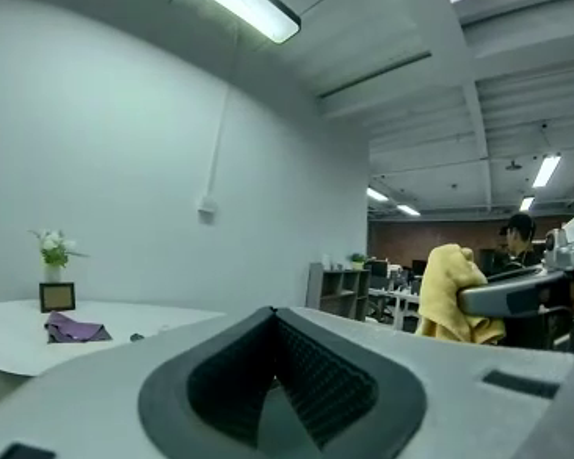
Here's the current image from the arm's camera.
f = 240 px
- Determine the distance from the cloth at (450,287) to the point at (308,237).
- Approx. 69.3 inches
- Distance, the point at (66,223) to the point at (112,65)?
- Approx. 33.4 inches
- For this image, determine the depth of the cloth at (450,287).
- Approx. 8.0 inches
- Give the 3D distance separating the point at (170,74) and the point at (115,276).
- Approx. 45.5 inches
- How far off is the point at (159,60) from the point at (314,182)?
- Approx. 58.0 inches
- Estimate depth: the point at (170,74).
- Approx. 42.6 inches
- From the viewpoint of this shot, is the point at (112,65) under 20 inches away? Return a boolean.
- False
